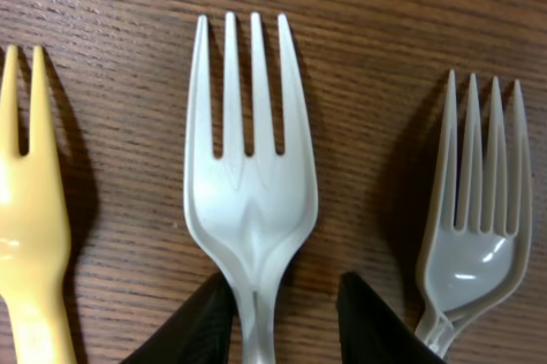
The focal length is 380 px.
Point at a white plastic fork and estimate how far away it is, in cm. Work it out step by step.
Location: (250, 195)
Endpoints: (184, 188), (317, 188)
Size in pixels = 317 - 184 = 133 px
True size: about 2.9 cm
Depth = focal length * true size / size in pixels = 380 * 2.9 / 133 = 8.3 cm
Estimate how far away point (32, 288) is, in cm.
8.5
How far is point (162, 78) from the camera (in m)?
0.09
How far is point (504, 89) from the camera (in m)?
0.10
